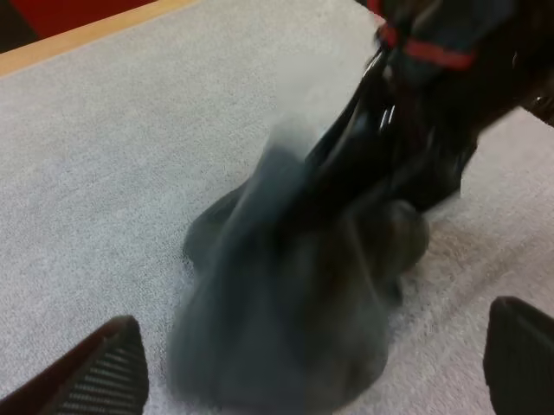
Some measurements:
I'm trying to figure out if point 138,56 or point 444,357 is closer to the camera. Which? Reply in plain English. Checking point 138,56 against point 444,357, the one with less depth is point 444,357.
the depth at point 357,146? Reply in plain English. In this image, the depth of point 357,146 is roughly 24.2 cm.
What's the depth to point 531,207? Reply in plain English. Point 531,207 sits 53.2 cm from the camera.
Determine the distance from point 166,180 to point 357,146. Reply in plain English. Point 166,180 and point 357,146 sit about 29.8 cm from each other.
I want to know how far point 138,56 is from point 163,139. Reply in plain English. Point 138,56 and point 163,139 are 13.5 cm apart.
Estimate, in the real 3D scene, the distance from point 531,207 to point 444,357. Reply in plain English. The distance separating point 531,207 and point 444,357 is roughly 20.2 cm.
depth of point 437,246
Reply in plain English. Seen from the camera, point 437,246 lies at a depth of 48.9 cm.
